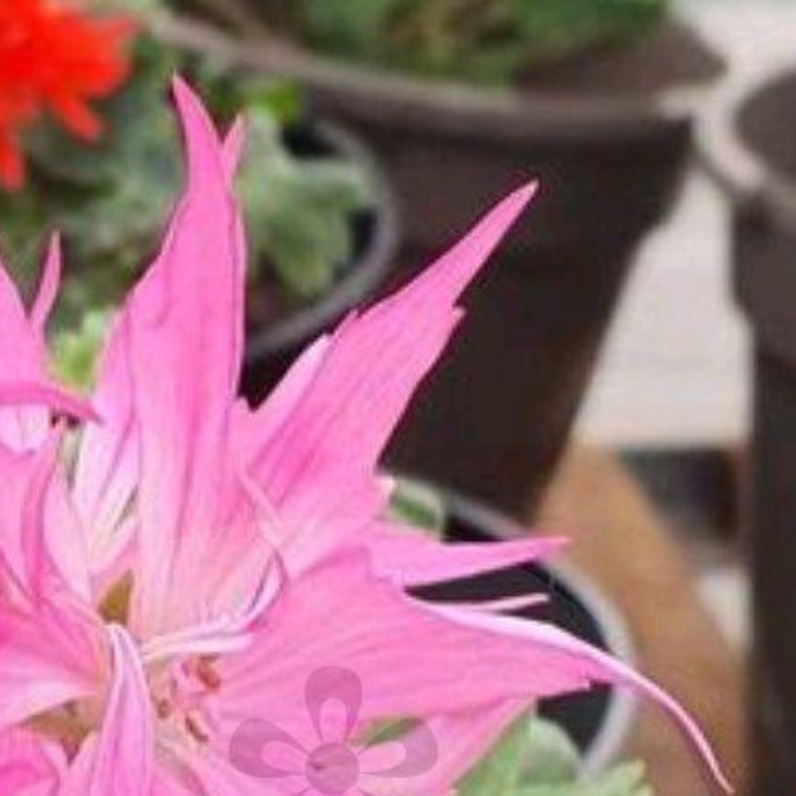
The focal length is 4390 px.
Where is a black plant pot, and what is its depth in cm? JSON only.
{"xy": [351, 279], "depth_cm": 72.4}
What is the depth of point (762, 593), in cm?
68.7
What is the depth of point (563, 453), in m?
0.783
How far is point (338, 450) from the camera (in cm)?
36.1
